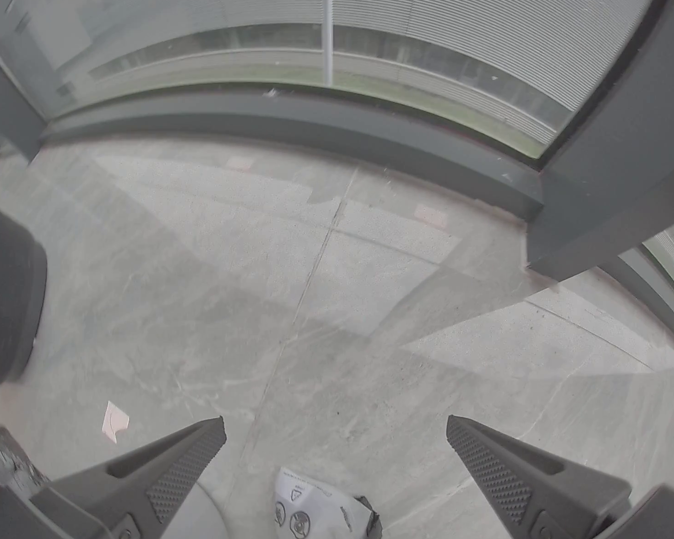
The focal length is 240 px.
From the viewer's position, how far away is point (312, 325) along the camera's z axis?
0.241 meters

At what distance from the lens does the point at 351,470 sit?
185mm

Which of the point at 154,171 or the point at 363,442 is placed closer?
the point at 363,442

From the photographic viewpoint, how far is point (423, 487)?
6.97 inches

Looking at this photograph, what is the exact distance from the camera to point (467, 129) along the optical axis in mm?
294

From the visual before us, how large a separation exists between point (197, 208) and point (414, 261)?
0.955ft

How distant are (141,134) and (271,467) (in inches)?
24.40

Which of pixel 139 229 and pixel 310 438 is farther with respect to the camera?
pixel 139 229

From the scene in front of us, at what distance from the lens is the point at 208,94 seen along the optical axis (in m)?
0.338

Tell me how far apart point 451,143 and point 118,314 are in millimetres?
493

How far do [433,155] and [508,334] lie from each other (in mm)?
239

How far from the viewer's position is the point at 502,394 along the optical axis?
21.5 cm

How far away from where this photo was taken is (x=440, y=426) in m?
0.203

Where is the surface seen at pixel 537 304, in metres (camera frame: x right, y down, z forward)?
(0.268, 0.039, 0.257)

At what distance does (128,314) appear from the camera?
0.233m

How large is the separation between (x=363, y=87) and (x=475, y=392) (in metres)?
0.425

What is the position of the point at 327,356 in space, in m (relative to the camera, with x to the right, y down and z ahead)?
(-0.010, 0.087, 0.229)

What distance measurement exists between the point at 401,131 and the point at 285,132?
0.533 feet

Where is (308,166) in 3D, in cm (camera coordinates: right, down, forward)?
(-3.9, -14.5, 32.3)

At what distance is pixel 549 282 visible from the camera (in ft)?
0.884

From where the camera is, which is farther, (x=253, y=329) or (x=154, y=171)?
(x=154, y=171)
